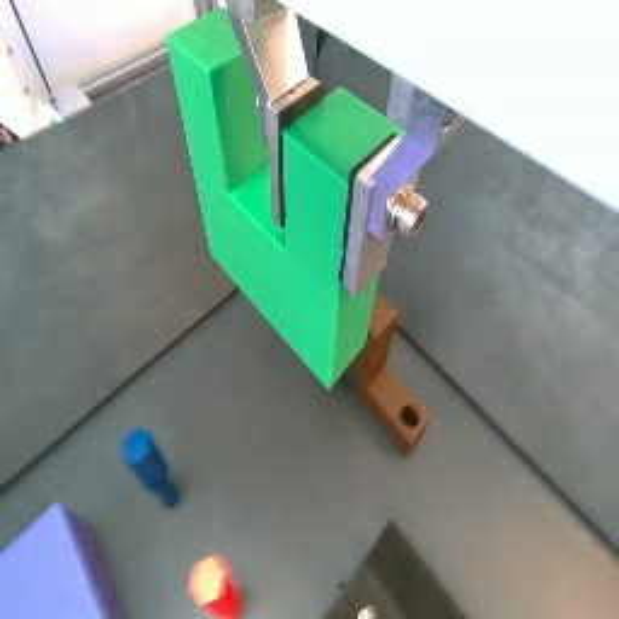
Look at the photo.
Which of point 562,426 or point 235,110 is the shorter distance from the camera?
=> Weighing point 562,426 against point 235,110 for camera distance, the nearer is point 235,110.
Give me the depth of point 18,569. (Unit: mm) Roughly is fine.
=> Measured from the camera, point 18,569 is 293 mm away.
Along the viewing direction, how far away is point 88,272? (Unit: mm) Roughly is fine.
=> Point 88,272 sits 393 mm from the camera.
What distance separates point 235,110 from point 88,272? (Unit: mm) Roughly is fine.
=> Taking depth into account, point 235,110 and point 88,272 are 297 mm apart.
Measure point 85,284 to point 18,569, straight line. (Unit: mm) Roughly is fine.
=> Point 85,284 and point 18,569 sit about 199 mm from each other.
